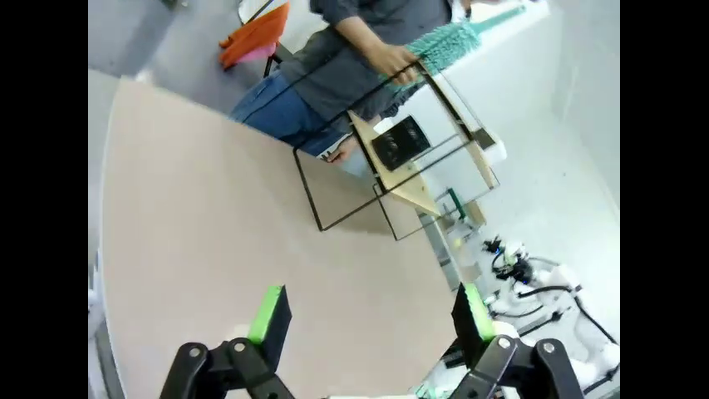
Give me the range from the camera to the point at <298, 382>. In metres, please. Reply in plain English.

Roughly 0.35 metres from the viewpoint.

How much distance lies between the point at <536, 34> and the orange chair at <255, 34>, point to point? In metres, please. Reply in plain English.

Just about 2.50 metres.

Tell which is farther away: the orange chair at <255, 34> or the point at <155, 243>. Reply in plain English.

That would be the orange chair at <255, 34>.

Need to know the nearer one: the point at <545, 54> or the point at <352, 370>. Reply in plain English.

It's the point at <352, 370>.

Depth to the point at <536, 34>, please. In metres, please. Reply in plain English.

Looks like 2.14 metres.

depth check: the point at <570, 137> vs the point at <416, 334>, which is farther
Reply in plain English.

The point at <570, 137> is the more distant one.

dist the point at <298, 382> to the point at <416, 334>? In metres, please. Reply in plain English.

They're about 0.44 metres apart.

